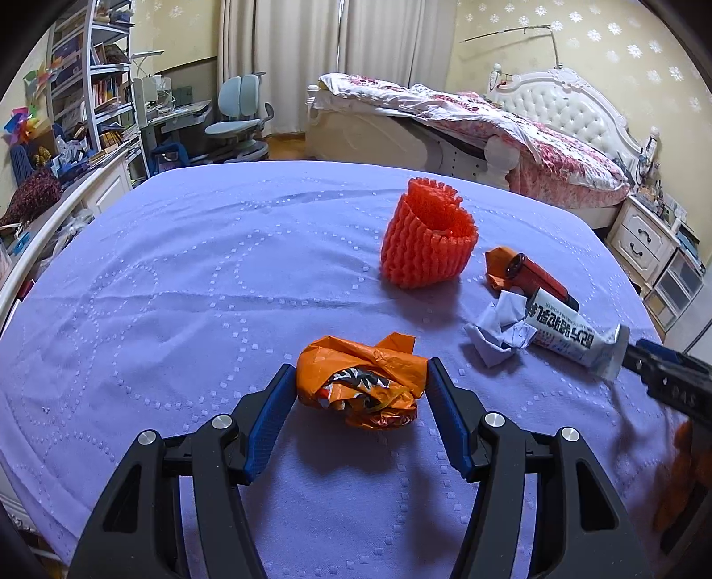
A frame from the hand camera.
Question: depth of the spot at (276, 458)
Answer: 11 cm

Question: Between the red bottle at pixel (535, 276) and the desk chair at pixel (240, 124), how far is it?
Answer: 223 cm

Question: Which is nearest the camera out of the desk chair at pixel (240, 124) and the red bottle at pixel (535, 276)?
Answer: the red bottle

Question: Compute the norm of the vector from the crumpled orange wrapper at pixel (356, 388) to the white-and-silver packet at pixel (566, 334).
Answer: 15 cm

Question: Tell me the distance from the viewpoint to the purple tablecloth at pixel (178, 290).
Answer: 17 cm

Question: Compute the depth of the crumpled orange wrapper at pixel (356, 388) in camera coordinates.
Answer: 10 cm

